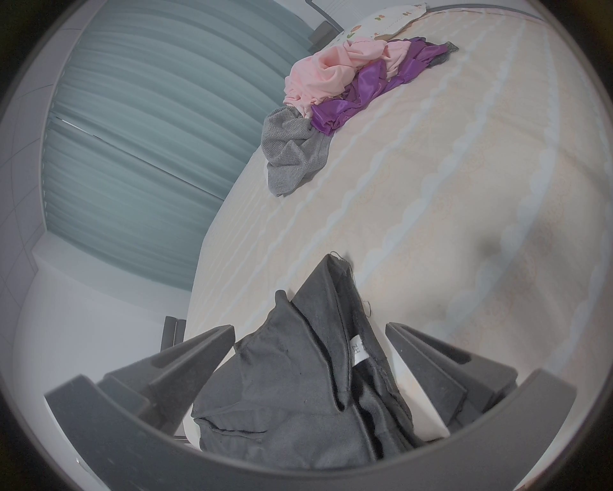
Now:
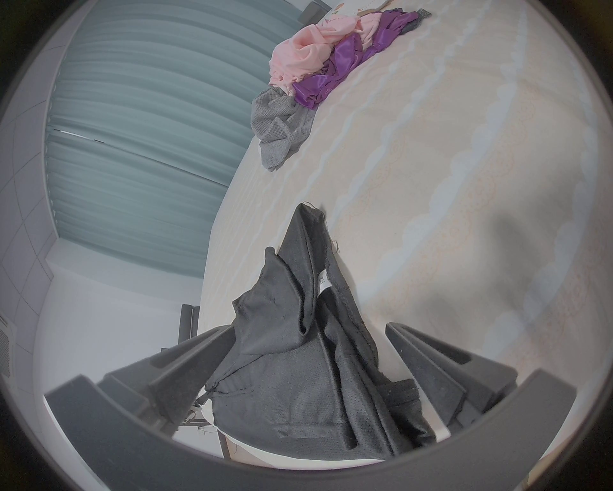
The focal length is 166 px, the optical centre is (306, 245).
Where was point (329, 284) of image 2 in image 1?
[367, 355]
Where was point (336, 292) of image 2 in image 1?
[374, 365]
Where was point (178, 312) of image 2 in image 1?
[162, 324]
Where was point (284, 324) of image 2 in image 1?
[303, 383]
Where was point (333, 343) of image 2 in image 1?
[370, 415]
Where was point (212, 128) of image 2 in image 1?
[212, 139]
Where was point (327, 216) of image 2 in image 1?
[355, 269]
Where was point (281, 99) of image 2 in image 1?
[297, 121]
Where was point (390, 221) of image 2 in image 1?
[434, 291]
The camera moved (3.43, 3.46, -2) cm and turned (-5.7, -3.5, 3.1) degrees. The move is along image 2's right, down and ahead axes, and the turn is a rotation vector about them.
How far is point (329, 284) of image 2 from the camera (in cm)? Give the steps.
Same point in image 1: (367, 355)
Lens distortion: too large to triangulate
Estimated depth ≈ 12.5 cm
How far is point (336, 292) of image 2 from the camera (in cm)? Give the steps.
Same point in image 1: (374, 365)
Lens distortion: too large to triangulate
Estimated depth ≈ 11.9 cm
